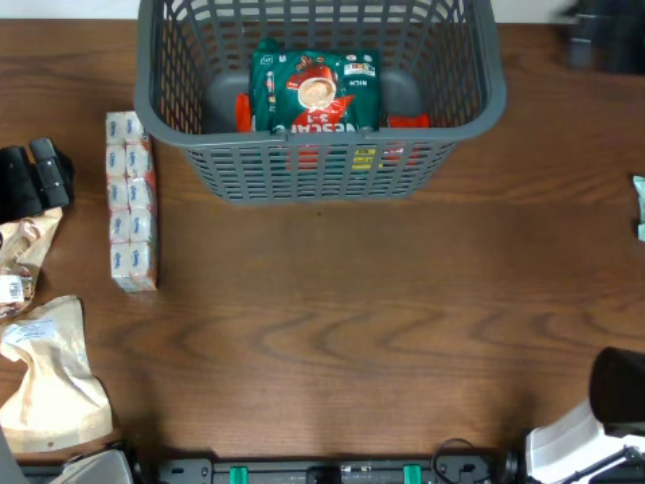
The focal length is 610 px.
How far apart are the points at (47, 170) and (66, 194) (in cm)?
2.8
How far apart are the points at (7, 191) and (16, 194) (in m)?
0.009
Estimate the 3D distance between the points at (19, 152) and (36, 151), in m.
0.028
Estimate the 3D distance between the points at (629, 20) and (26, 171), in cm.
55.8
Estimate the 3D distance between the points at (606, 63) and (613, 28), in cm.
3.0
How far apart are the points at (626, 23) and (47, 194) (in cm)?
55.4
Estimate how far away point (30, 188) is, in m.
0.570
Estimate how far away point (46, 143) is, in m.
0.587
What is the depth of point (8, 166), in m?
0.564
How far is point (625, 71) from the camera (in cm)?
55.8
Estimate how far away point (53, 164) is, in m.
0.586
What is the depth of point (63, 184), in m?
0.591
